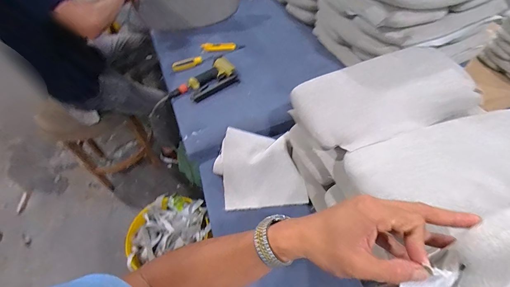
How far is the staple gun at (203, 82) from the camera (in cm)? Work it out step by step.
Edge pixels: (169, 98), (233, 64)
True size ≈ 25.5 cm
Apparent size = √((233 − 169)² + (98 − 64)²) = 72 px
Focal length ≈ 280 px
Distance = focal length × true size ÷ apparent size = 280 × 25.5 ÷ 72 = 99.2 cm
